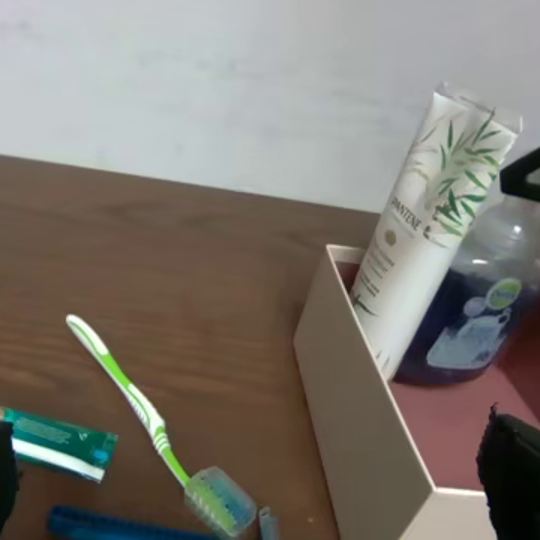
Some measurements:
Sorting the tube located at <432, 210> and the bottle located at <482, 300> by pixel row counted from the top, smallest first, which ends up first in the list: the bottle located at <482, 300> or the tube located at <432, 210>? the tube
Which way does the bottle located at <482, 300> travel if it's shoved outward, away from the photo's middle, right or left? right
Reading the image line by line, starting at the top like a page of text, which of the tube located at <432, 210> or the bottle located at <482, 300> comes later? the bottle
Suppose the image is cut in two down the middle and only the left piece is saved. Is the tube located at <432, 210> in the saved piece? no
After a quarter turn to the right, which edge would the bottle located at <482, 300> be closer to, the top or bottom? bottom
